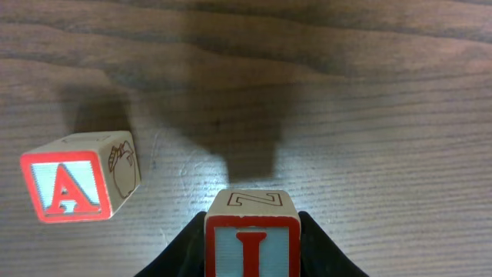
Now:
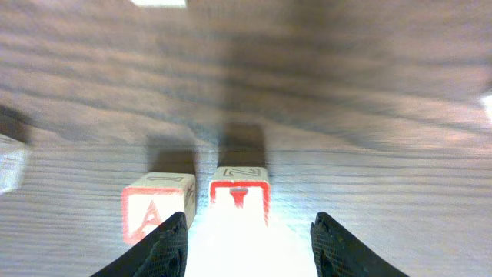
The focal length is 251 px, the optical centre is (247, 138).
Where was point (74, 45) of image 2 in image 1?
out of view
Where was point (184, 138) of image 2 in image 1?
[102, 87]
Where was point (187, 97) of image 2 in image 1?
[92, 28]
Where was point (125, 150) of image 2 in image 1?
[29, 110]
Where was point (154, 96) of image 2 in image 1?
[47, 31]
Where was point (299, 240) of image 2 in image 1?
hidden
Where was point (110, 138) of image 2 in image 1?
[3, 97]
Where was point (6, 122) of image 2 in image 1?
out of view
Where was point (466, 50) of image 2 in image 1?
out of view
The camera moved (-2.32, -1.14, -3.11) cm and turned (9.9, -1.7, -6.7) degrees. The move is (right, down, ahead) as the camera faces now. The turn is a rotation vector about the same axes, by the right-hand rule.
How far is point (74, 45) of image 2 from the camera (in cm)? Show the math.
Same point in image 1: out of view, so can't triangulate
Estimated depth ~ 14.3 cm
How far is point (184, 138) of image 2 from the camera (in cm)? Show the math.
Same point in image 1: (102, 87)
Lens distortion: small
Without the rotation = (102, 87) rotated by (-9.9, 1.7, 6.7) degrees = (119, 116)
Disparity in x = 119 - 184 = -65 px
Pixels from centre = 119 - 247 = -128 px
Depth = (focal length * move right - pixels from centre * move ahead) / disparity = (251 * (-2.32) - (-128) * (-3.11)) / (-65) = (-582.32 - 398.08) / (-65) = -980.4 / (-65) = 15.1 cm
